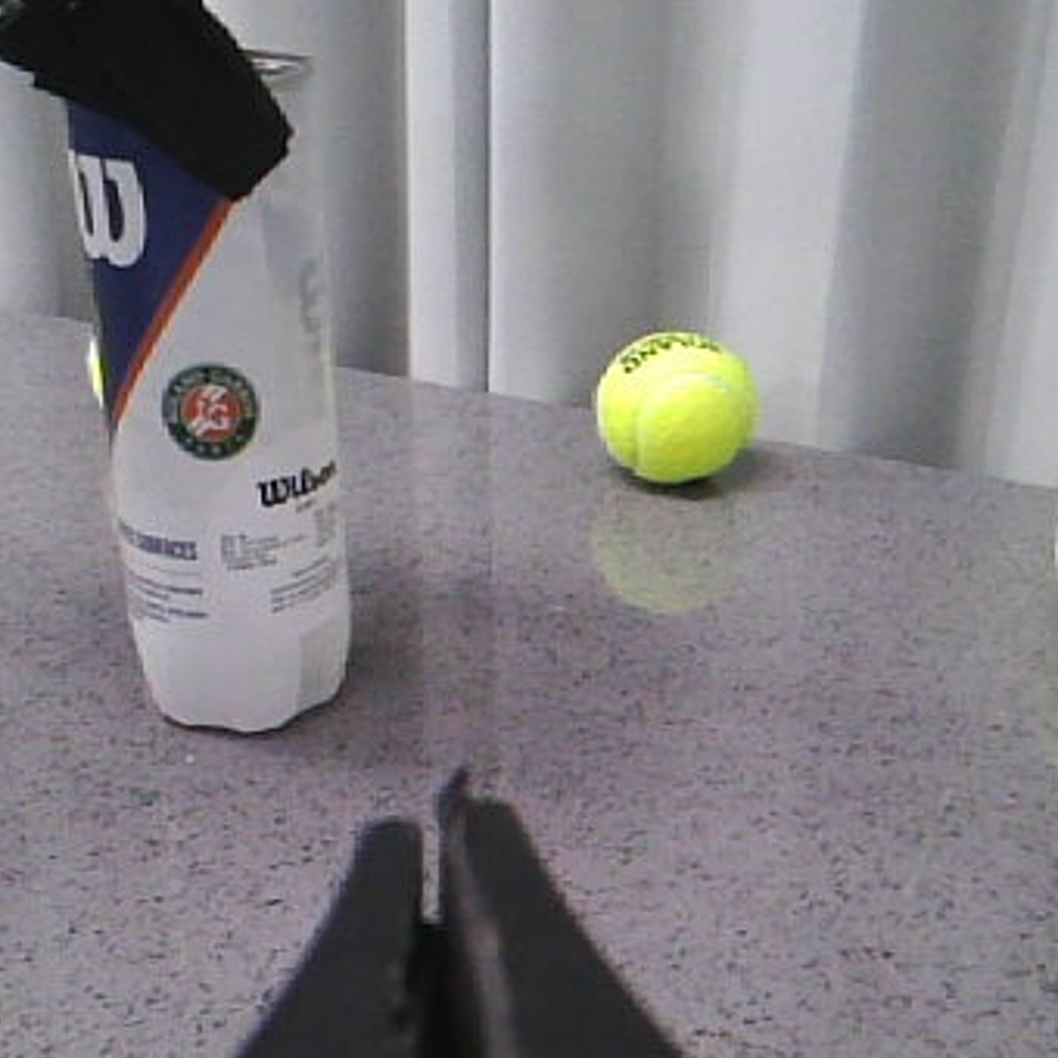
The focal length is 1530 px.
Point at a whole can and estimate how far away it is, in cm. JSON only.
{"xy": [213, 322], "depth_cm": 43.5}
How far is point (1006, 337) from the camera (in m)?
0.69
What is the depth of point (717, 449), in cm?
66.2
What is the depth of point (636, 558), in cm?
62.1
